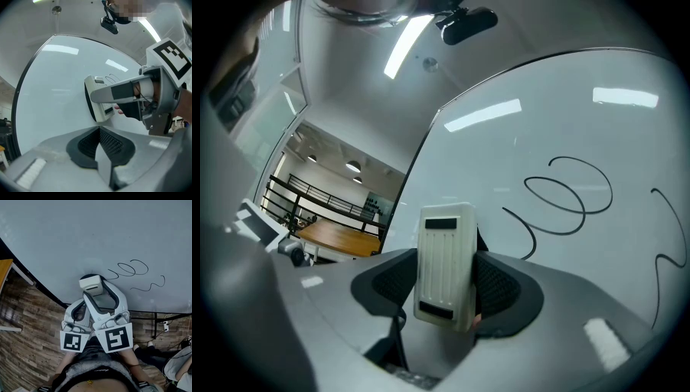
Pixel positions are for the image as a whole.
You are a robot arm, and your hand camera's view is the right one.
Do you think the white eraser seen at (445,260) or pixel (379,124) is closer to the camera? the white eraser seen at (445,260)
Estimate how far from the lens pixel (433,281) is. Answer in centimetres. 8.2 cm
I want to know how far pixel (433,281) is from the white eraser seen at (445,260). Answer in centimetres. 2.2 cm
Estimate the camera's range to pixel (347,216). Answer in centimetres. 166.1 cm
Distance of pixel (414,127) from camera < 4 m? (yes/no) yes
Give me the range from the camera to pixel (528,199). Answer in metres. 0.097 m
